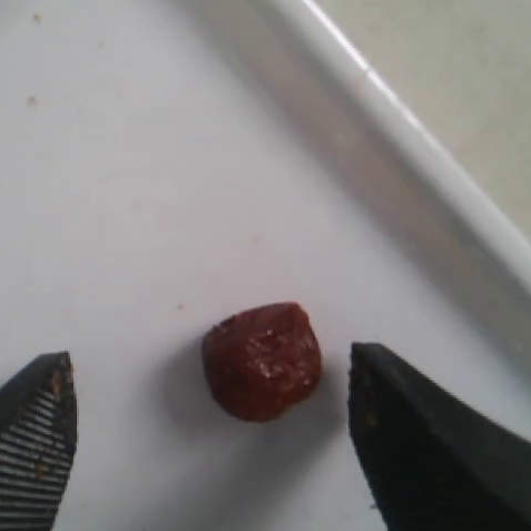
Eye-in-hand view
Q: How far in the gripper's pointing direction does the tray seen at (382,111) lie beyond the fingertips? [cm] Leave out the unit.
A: 1.7
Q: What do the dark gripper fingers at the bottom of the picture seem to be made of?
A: They seem to be made of black plastic or rubber.
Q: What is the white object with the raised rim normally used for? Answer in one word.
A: Holding
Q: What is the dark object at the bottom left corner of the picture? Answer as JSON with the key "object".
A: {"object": "gripper finger"}
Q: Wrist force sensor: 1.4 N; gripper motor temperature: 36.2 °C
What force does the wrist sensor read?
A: The wrist force sensor reads 1.4 N.
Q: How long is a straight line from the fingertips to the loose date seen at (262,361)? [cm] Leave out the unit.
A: 1.5
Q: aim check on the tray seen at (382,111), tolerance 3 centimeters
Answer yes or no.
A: No
